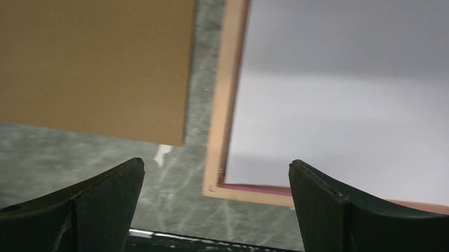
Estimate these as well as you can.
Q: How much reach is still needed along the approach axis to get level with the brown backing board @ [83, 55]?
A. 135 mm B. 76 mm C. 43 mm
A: A
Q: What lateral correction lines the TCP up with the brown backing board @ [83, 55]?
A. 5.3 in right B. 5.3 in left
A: B
